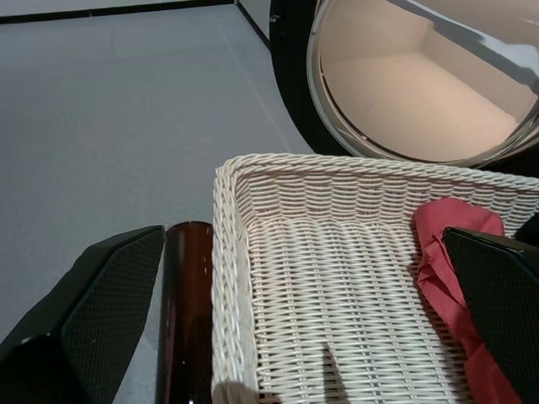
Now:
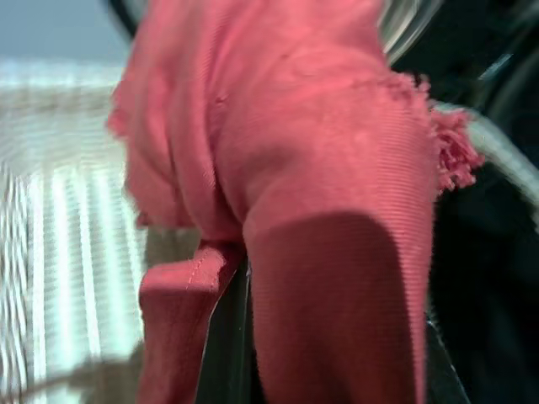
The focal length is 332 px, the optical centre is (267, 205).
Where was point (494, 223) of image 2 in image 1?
out of view
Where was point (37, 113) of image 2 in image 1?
[268, 179]
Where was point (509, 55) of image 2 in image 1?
out of view
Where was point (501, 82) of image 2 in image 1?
out of view
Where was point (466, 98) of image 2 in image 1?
out of view
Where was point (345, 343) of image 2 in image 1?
out of view
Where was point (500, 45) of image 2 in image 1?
out of view
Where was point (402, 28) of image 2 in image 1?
out of view
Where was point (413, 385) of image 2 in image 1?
on the gripper
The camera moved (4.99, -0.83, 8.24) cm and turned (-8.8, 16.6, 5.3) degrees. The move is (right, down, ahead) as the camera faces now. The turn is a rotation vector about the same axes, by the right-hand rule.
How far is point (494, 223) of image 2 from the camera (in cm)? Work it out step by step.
In image 1: out of view, so can't triangulate
Depth by eye ≈ 24.9 cm
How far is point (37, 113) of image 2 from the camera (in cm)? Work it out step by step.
In image 1: (268, 179)
Lens distortion: small
With the camera's turn undone = (268, 179) rotated by (8.8, -16.6, -5.3) degrees = (163, 129)
Shift in x = 163 - 37 = 126 px
Pixels from centre = 163 - 267 = -104 px
Depth = (focal length × move right - pixels from centre × move ahead) / shift = (332 × 4.99 - (-104) × 8.24) / 126 = (1656.68 - (-856.96)) / 126 = 2513.64 / 126 = 19.9 cm
